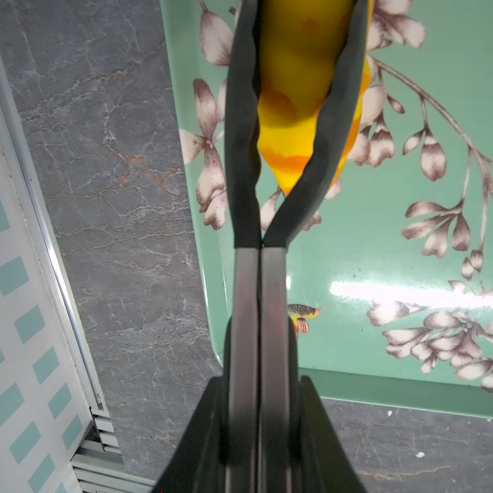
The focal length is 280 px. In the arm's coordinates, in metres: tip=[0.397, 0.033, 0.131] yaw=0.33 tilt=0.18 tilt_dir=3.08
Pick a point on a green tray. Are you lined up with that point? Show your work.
Green tray: at (439, 321)
Going straight down, the gripper lands at: (283, 247)
Offset right in the image ≈ 0.115 m
Offset up in the image ≈ -0.046 m
Image right, in the arm's axes = (cos(yaw), sin(yaw)) = (cos(0.33), sin(0.33)) = (0.946, 0.324)
Image up, in the arm's axes = (-sin(yaw), cos(yaw)) = (-0.324, 0.946)
Move = offset right · image right + offset up · image up = 0.115 · (0.946, 0.324) + (-0.046) · (-0.324, 0.946) = (0.124, -0.006) m
Goal = tip + move = (0.397, 0.033) + (0.124, -0.006) = (0.521, 0.027) m
Distance to move = √(0.124² + (-0.006)²) = 0.124 m
Lined up (within 0.02 m)? 0.124 ≥ 0.02, so no
